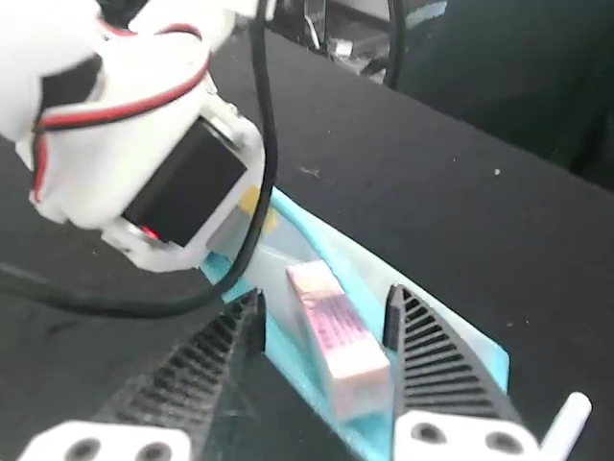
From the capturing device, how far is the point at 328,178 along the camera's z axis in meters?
0.400

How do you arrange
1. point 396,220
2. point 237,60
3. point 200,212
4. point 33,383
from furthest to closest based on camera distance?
point 237,60
point 396,220
point 33,383
point 200,212

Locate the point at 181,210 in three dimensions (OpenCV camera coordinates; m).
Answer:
(-0.039, -0.004, 0.143)

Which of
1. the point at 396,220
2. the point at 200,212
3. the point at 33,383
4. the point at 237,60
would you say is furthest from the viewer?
the point at 237,60

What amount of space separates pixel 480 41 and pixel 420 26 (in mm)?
129

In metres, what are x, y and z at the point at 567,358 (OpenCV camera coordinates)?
(0.170, 0.086, 0.279)

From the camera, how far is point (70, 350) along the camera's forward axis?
29.1cm

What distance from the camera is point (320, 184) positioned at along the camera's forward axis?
0.394m

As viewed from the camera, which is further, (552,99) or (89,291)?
(552,99)

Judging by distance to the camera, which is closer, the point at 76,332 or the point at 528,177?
the point at 76,332

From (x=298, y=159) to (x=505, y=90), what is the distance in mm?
404

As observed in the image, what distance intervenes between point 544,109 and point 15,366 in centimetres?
69.2

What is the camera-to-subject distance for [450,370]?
90mm

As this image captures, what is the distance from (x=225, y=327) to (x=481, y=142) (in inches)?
15.40

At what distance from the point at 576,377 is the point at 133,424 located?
0.283 meters

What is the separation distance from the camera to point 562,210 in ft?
1.197

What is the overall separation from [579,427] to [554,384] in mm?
28

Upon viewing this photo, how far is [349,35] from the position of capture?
1628 millimetres

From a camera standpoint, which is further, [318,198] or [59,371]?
[318,198]

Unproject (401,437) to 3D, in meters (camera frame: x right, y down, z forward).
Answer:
(0.017, 0.035, 0.073)

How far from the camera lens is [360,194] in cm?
38.4

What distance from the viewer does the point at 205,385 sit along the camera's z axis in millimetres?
88

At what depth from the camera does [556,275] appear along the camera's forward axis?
1.056 ft
